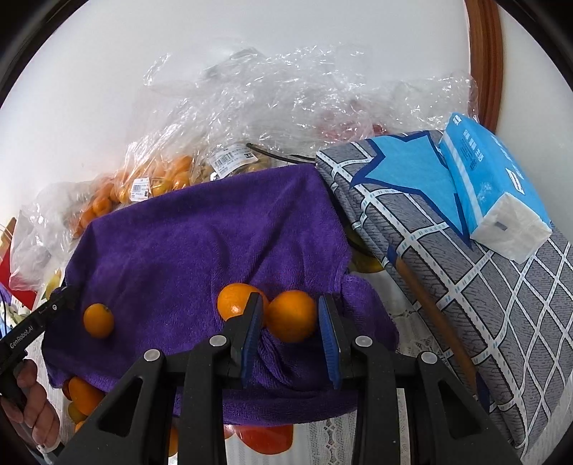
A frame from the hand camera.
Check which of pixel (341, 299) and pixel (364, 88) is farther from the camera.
pixel (364, 88)
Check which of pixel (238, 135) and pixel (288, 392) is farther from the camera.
pixel (238, 135)
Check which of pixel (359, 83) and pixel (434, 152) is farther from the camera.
pixel (359, 83)
